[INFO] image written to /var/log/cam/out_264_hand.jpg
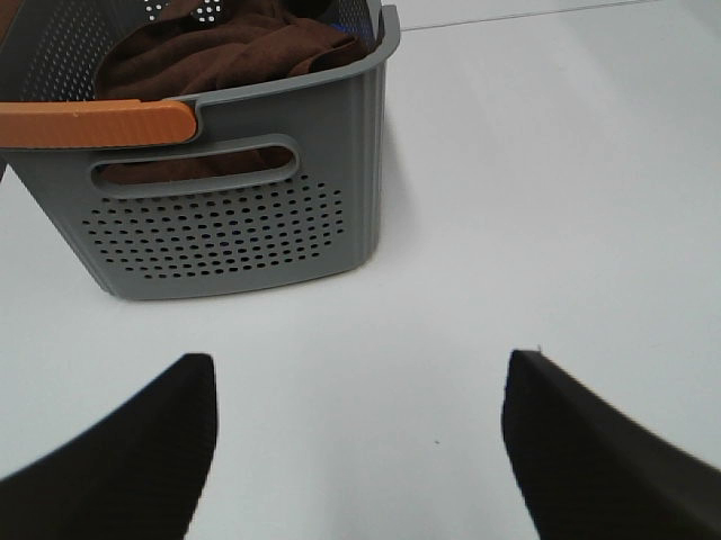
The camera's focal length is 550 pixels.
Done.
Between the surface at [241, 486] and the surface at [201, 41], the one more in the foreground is the surface at [241, 486].
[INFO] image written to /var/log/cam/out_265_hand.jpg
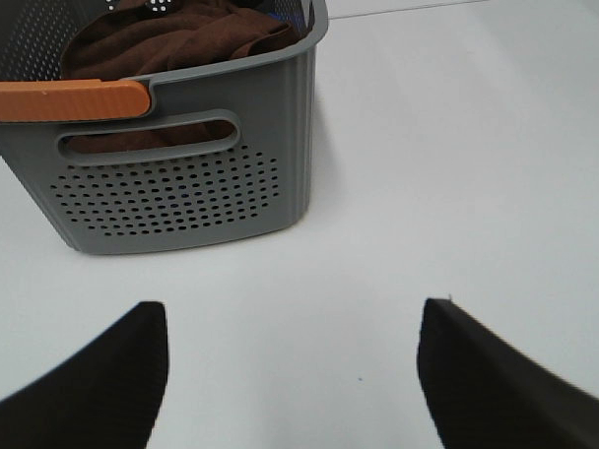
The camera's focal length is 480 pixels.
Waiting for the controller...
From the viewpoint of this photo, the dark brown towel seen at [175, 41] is 41.0 centimeters away.
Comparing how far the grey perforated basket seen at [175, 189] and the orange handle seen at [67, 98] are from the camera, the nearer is the orange handle.
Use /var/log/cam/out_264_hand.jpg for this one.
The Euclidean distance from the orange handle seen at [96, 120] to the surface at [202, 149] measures 5.5 centimeters.
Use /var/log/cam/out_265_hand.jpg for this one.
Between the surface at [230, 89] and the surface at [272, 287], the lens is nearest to the surface at [230, 89].
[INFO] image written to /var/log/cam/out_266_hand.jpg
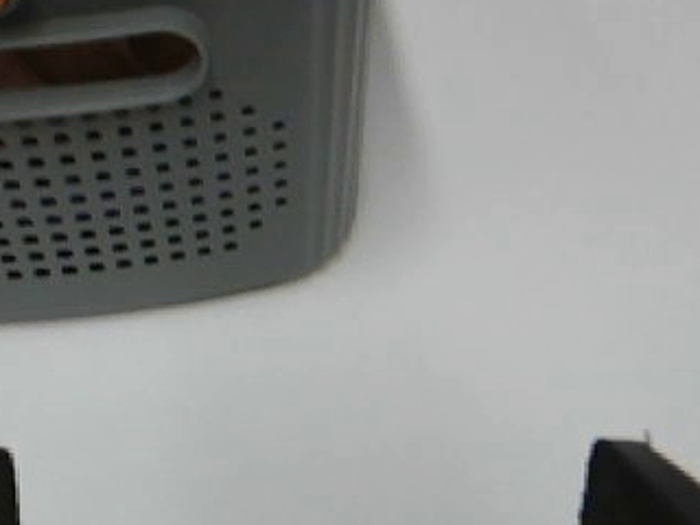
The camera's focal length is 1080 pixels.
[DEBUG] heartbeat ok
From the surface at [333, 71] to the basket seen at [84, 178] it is 9.2 centimeters.
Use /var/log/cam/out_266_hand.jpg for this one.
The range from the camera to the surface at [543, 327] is 44.2 centimeters.
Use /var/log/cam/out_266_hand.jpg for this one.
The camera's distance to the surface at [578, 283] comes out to 45.6 centimeters.
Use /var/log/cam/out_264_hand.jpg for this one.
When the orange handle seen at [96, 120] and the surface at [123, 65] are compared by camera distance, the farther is the surface at [123, 65].
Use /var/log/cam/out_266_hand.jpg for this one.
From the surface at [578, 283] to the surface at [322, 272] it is 10.7 centimeters.
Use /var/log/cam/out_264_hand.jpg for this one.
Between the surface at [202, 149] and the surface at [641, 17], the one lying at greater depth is the surface at [641, 17].
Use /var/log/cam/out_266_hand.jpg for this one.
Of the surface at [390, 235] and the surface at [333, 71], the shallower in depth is the surface at [333, 71].
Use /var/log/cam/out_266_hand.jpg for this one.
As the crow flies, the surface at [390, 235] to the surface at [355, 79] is 10.7 centimeters.
